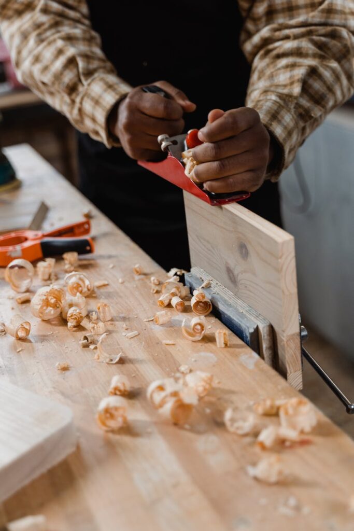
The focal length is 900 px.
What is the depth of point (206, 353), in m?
0.954
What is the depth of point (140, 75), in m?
1.368
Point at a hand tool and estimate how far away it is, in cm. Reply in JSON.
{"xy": [178, 169], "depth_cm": 110.9}
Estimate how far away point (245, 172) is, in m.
1.070
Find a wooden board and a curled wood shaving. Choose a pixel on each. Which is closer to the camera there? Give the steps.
Wooden board: at (250, 270), depth ≈ 95.6 cm
Curled wood shaving: at (275, 436), depth ≈ 83.6 cm
Compare the depths: 83.6 < 95.6
Closer: curled wood shaving
